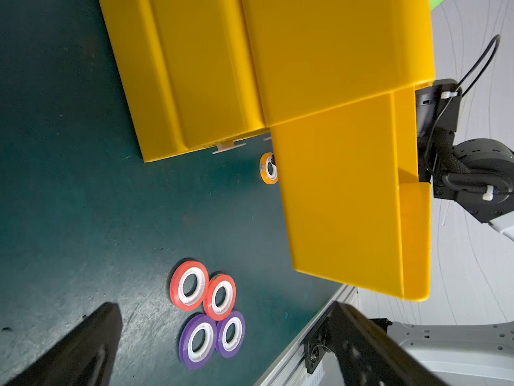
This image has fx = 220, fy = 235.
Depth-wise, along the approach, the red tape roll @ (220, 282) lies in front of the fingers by 14.5 centimetres.
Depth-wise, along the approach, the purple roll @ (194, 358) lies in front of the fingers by 8.5 centimetres.
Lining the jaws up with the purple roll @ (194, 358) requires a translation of 3.8 centimetres left and 19.1 centimetres down.
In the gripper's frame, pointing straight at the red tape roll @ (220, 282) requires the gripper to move down.
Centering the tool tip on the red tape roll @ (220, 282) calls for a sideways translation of 0.9 centimetres left.
